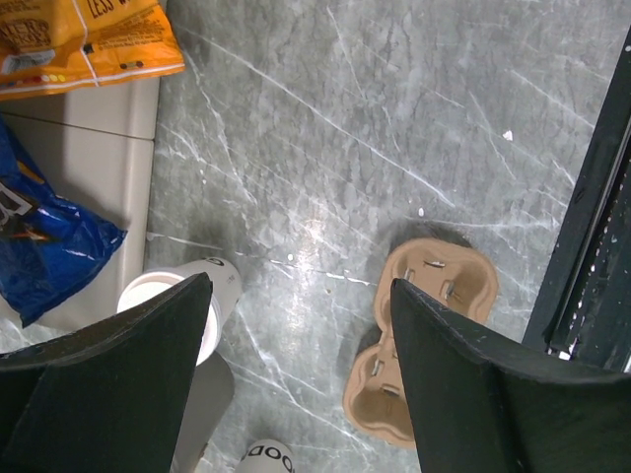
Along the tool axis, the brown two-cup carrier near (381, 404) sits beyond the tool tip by 1.8 inches.
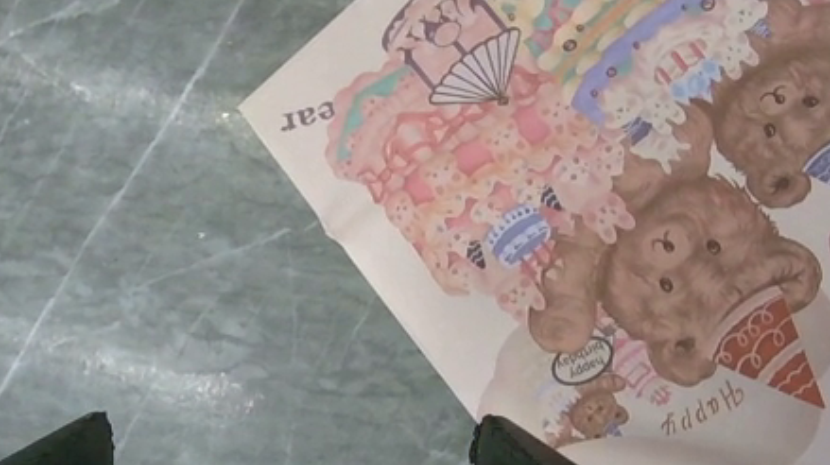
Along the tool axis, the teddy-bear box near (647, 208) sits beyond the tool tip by 3.9 inches.
